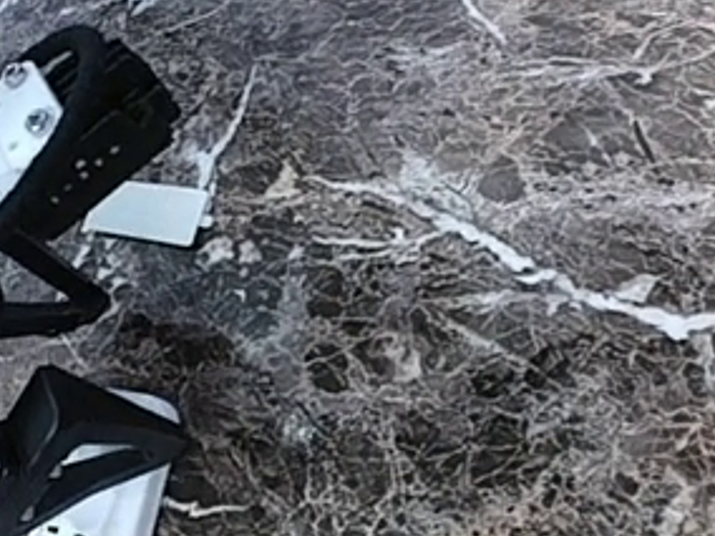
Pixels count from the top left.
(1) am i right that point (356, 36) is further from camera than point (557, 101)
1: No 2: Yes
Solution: 2
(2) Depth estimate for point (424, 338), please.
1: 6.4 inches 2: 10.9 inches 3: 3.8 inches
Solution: 2
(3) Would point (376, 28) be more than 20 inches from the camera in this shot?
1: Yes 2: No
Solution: 2
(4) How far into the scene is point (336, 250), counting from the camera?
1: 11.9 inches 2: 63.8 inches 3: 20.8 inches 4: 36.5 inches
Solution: 1
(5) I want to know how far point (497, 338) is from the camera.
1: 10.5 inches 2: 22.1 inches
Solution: 1
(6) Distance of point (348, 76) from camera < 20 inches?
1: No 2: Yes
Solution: 2
